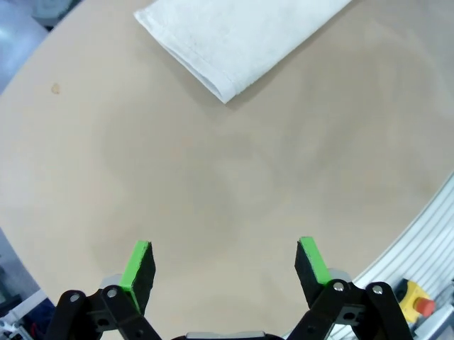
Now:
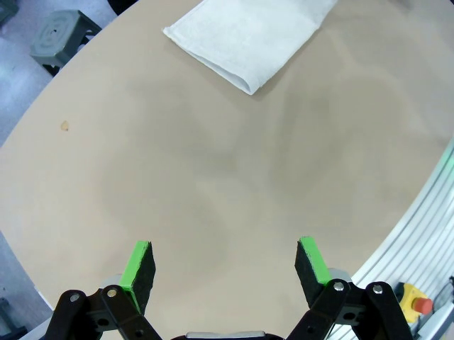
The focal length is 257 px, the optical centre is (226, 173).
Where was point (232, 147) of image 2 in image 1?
[242, 120]
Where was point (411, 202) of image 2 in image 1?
[429, 200]
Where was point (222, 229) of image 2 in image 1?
[224, 213]
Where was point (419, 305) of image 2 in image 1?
[421, 305]
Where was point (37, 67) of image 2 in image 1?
[39, 29]
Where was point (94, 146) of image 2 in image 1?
[86, 112]
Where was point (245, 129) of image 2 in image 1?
[259, 100]
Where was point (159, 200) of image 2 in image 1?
[155, 176]
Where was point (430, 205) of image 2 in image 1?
[443, 202]
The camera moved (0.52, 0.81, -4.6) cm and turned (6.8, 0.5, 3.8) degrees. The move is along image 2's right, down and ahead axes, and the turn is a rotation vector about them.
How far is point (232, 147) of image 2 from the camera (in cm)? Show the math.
In image 1: (242, 120)
Lens distortion: small
Without the rotation = (242, 120) rotated by (-6.8, -0.5, -3.8) degrees = (237, 150)
Parallax in x = 237 - 232 = 5 px, too small to triangulate
Depth ≈ 36.1 cm
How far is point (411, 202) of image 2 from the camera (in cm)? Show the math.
In image 1: (429, 200)
Lens distortion: too large to triangulate
Depth ≈ 35.6 cm
